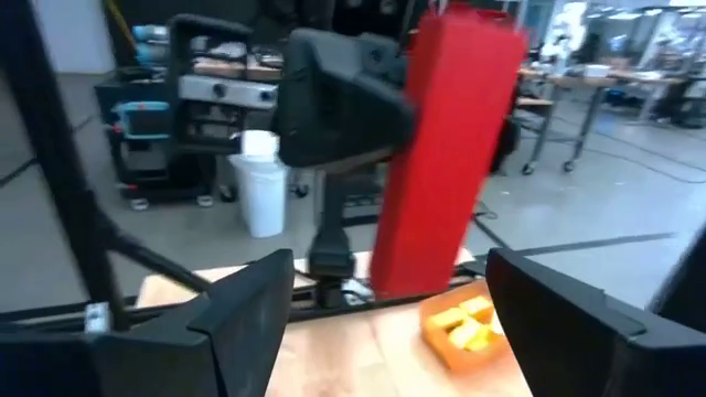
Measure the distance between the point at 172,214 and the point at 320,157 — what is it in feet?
8.66

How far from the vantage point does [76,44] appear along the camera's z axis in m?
4.17

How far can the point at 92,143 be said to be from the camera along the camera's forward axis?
3.39 m

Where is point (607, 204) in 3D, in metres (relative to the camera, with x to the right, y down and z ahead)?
(2.294, 0.034, 3.200)

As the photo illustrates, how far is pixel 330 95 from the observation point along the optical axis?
0.13 meters

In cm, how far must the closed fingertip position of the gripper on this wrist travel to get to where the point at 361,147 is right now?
3.8

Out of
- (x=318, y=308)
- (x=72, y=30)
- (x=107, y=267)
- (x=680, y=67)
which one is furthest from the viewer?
(x=680, y=67)

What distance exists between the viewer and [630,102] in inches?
225.97

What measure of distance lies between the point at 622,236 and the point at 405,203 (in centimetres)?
333.0

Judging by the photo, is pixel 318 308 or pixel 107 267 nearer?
pixel 107 267

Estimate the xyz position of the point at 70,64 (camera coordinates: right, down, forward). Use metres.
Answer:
(-3.449, -1.650, 4.245)

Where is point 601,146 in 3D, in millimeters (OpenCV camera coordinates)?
(3307, -734, 4717)

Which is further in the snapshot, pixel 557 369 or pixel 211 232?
pixel 211 232

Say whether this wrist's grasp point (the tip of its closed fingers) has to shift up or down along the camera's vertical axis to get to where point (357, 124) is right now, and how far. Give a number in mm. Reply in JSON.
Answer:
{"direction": "up", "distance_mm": 44}

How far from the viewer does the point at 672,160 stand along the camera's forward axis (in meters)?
4.39

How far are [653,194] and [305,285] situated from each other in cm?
407.0

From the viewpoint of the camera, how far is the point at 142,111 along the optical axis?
2189 mm

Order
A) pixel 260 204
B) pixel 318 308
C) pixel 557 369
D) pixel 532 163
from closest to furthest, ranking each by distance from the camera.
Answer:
pixel 557 369
pixel 318 308
pixel 260 204
pixel 532 163

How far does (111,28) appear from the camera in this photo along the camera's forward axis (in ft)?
13.24

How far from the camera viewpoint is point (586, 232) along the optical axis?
2746mm

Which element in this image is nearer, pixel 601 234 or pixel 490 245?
pixel 490 245

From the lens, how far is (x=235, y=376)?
68mm

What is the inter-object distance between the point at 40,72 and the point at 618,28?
6.27 m

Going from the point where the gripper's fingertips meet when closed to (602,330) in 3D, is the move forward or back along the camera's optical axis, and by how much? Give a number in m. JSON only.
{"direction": "back", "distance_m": 0.049}

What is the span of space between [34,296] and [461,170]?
2407 millimetres

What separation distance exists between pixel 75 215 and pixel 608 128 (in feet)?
21.15

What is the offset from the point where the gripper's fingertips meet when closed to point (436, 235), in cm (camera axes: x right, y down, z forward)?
(1.6, -0.7, 0.8)
